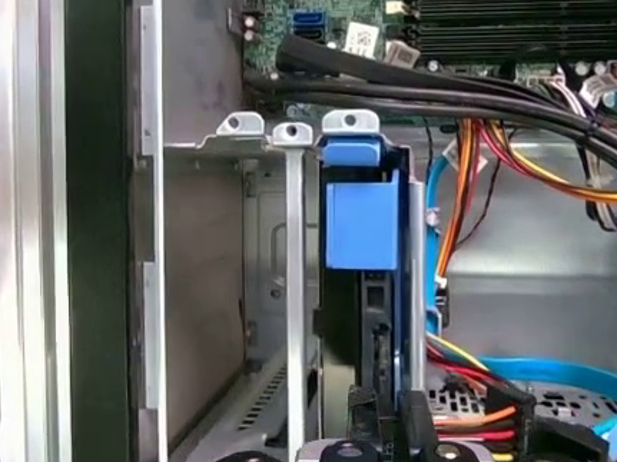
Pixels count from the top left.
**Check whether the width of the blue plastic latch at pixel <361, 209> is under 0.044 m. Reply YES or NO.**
YES

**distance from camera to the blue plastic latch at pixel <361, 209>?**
0.174 m

